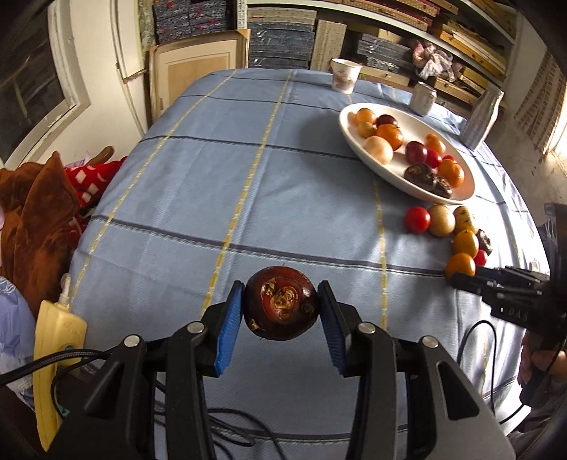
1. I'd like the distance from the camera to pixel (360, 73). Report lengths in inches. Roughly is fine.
Roughly 39 inches.
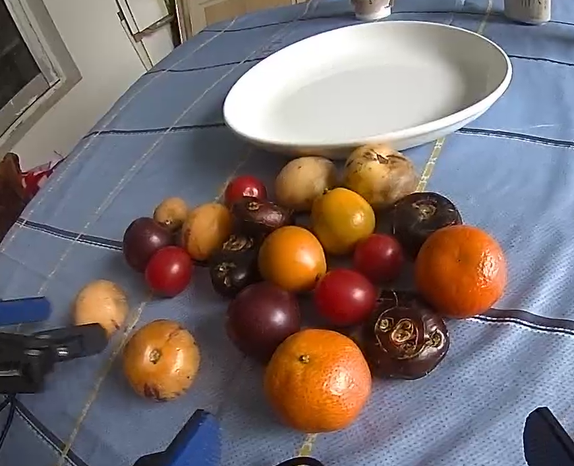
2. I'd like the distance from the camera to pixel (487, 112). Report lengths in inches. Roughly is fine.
Roughly 12 inches.
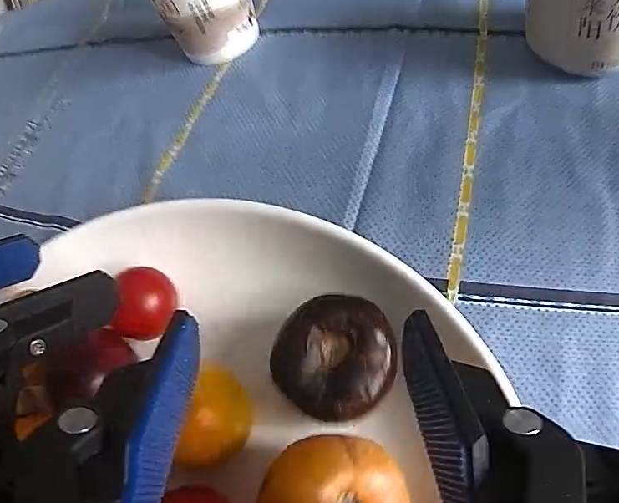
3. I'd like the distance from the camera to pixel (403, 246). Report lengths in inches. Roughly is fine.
Roughly 8 inches.
